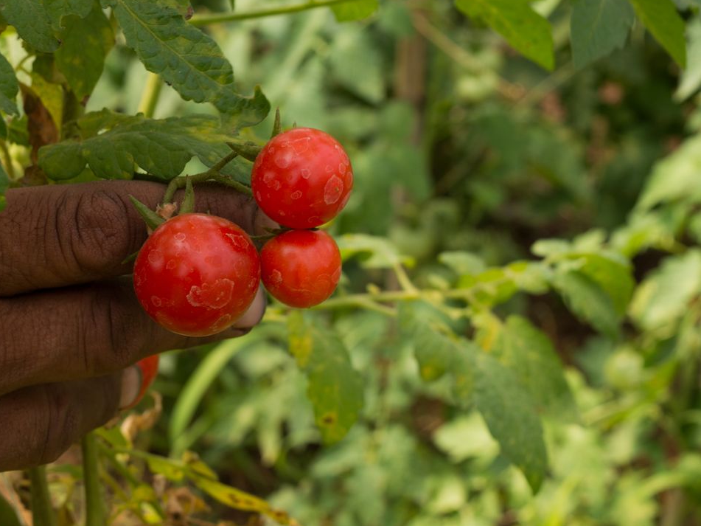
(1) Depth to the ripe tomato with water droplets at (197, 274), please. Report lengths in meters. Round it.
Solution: Approximately 0.35 m.
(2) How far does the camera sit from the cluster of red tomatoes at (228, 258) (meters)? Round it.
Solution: Roughly 0.36 m from the viewpoint.
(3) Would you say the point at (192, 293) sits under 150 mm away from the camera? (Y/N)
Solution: N.
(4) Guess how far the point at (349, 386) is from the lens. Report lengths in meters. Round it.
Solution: Its depth is about 0.51 m.
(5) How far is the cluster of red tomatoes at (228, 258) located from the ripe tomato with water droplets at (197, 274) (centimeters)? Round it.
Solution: approx 1 cm
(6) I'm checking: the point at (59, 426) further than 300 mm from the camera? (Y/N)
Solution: Y.
